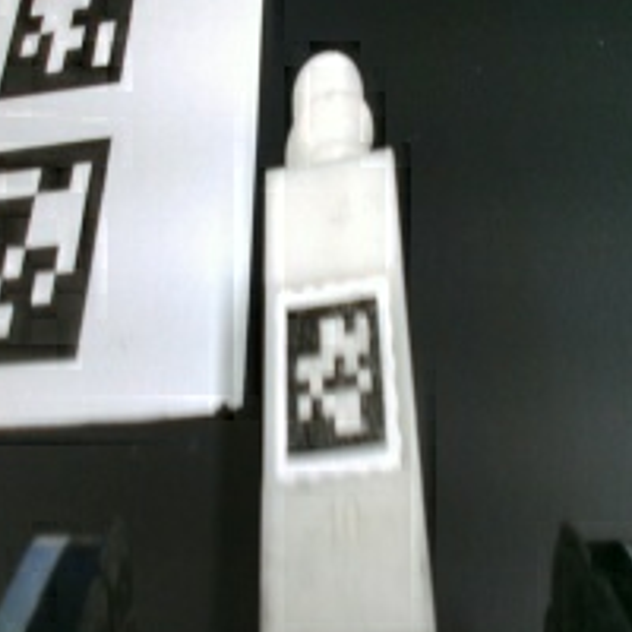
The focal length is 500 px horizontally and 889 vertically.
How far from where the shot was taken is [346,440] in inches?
3.81

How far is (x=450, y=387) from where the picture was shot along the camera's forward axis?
0.130 m

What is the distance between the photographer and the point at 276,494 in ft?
0.312

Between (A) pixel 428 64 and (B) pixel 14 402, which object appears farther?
(A) pixel 428 64

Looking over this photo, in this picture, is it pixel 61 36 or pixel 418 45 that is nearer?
pixel 418 45

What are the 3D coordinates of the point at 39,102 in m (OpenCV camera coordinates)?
(-0.098, -0.043, 0.178)

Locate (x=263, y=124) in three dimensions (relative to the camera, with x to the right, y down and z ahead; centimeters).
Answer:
(-1.7, -3.5, 16.4)

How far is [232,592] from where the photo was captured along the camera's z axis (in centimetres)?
12.1

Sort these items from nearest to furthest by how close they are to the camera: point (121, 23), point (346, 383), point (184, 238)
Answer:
point (346, 383) → point (184, 238) → point (121, 23)

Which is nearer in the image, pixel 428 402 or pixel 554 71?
pixel 428 402

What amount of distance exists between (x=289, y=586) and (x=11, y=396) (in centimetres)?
10.1

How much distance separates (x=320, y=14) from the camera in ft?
0.577

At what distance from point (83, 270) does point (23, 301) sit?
1.9 centimetres

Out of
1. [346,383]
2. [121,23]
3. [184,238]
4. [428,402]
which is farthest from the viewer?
[121,23]

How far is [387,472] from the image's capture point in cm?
9.4

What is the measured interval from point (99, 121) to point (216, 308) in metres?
0.065

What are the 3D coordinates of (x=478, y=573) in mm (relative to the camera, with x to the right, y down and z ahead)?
(38, 34, 116)

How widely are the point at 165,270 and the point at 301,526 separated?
0.257ft

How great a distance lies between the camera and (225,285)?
5.77 inches

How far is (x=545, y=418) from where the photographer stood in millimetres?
125

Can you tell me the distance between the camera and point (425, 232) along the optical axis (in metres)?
0.145

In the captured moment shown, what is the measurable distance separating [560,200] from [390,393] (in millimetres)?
76

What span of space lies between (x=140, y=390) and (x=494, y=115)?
11.5cm
